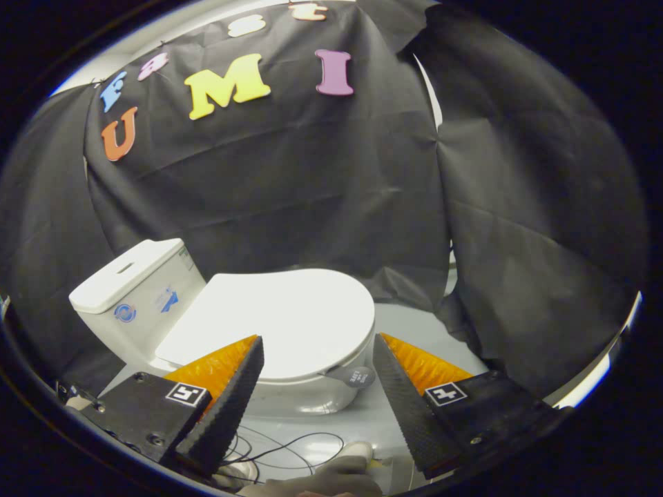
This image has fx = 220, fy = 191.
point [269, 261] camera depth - 111.3 centimeters
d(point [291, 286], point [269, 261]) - 63.6 centimeters
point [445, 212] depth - 77.2 centimeters
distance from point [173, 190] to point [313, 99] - 82.8 centimeters
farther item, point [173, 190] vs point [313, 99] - point [173, 190]
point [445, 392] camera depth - 6.3 centimeters
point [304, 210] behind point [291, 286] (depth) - 47.3 centimeters
